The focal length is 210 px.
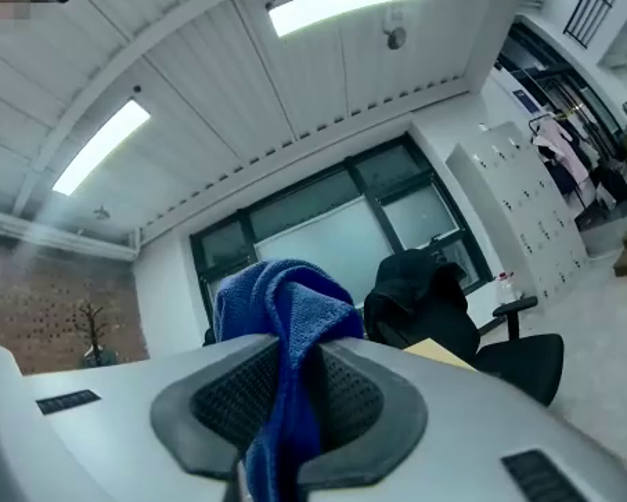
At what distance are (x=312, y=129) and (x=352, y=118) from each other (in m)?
0.559

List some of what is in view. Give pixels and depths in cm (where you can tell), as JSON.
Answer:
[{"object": "blue cloth", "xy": [285, 338]}, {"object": "jacket", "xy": [449, 309], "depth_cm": 100.1}]

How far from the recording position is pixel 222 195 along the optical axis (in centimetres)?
258.6

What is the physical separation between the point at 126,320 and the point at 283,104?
361.5 centimetres

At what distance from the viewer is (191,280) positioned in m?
2.694

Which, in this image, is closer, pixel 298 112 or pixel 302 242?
pixel 298 112

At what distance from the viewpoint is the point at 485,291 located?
2240 mm

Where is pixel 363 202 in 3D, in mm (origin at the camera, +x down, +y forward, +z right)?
(-636, 2721, 669)

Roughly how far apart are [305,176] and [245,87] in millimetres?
1460

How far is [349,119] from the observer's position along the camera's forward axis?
2.412 metres

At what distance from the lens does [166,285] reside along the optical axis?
2.636 m

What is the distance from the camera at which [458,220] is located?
2.373 metres

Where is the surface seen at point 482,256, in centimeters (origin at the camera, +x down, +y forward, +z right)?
(10.4, 224.4, 206.8)

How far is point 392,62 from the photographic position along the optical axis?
5.748 ft

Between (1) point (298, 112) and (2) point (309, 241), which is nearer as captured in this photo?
(1) point (298, 112)

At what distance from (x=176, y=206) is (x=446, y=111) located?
13.441 feet

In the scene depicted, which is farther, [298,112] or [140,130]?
[298,112]

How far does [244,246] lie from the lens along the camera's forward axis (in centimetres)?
295.8
